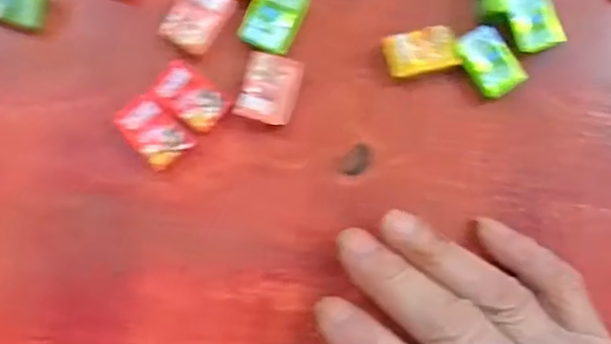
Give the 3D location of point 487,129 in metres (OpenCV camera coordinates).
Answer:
(0.071, -0.016, 0.252)

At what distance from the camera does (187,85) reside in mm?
241

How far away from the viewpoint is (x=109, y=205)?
249 mm

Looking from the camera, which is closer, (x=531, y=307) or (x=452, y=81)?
(x=531, y=307)

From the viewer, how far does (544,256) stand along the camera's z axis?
0.23 meters

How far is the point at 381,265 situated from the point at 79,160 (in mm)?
119

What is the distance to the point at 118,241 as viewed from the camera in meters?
0.25

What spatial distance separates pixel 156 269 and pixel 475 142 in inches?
5.12

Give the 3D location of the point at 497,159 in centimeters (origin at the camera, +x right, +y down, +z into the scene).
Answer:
(7.4, -0.5, 25.1)

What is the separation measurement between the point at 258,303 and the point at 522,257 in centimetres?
9.7

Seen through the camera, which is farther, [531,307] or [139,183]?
[139,183]

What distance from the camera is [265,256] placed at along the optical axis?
0.802 feet

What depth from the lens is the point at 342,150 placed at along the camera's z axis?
0.25m

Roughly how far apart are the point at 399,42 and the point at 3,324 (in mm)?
175

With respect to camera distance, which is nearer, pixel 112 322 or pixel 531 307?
pixel 531 307

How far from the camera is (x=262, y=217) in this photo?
0.25 metres

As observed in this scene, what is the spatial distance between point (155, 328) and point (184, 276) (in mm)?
21

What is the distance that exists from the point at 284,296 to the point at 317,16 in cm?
10.7

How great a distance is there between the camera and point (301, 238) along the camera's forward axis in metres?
0.24

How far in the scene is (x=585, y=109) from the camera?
0.26 m

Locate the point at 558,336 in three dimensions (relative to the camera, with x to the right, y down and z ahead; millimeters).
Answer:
(83, 54, 212)
